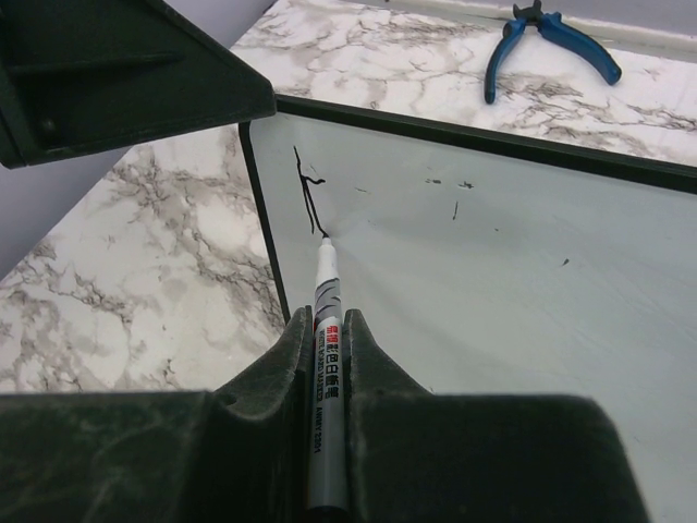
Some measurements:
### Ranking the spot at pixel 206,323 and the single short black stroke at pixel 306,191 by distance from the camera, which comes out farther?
Probably the spot at pixel 206,323.

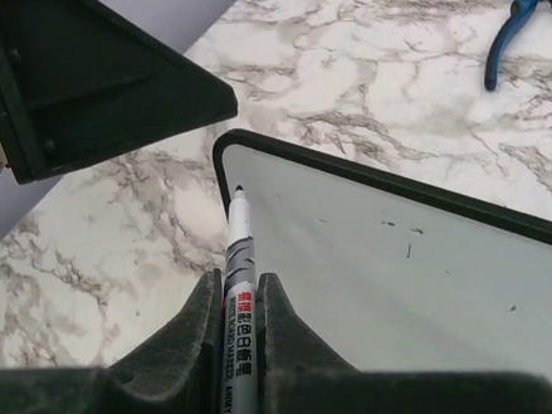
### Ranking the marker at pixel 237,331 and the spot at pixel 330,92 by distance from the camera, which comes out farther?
Probably the spot at pixel 330,92.

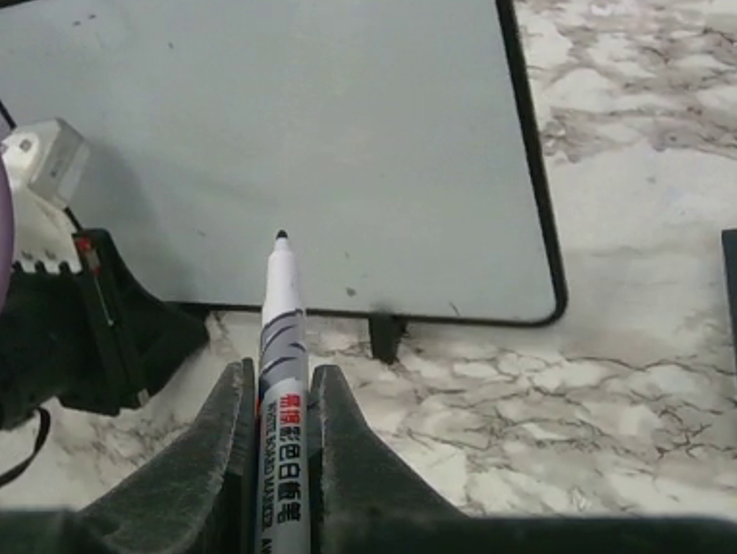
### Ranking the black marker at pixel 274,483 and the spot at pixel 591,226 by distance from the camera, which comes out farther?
Probably the spot at pixel 591,226.

